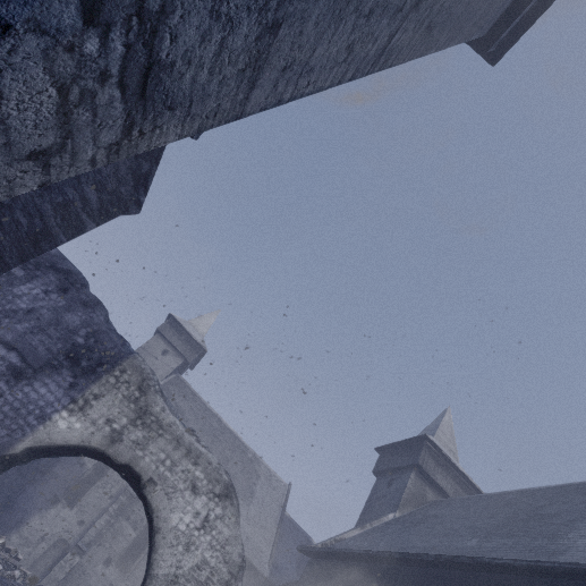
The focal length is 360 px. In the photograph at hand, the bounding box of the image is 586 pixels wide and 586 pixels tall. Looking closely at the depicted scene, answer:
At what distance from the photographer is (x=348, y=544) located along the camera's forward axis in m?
15.6

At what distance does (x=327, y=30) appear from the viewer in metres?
2.58

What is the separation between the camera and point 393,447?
22.6m

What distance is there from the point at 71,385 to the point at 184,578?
331 centimetres

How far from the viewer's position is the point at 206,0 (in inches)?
61.0

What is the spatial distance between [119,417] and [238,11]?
614 cm

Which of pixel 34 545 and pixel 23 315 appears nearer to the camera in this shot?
pixel 23 315

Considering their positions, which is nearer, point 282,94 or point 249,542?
point 282,94

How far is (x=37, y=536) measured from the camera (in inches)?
726

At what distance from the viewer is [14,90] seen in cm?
121

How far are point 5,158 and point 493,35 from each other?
11248mm

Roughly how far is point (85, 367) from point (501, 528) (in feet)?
41.5

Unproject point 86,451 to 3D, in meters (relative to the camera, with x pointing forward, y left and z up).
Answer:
(5.85, 3.27, -2.47)

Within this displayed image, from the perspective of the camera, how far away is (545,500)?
13.3m

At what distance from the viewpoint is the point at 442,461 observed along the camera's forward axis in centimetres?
2063

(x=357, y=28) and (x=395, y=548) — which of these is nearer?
(x=357, y=28)

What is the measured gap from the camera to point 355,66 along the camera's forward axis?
3.59 m

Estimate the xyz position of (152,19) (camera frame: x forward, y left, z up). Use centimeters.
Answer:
(141, 59, 115)

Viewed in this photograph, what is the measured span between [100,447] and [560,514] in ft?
42.2

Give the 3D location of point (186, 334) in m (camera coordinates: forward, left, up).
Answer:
(29.58, 8.71, -3.26)

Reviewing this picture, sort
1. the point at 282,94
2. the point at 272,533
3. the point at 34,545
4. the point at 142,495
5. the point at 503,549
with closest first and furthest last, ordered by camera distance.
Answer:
1. the point at 282,94
2. the point at 142,495
3. the point at 503,549
4. the point at 34,545
5. the point at 272,533

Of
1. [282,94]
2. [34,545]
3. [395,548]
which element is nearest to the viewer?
[282,94]

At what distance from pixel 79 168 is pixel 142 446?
5.42m
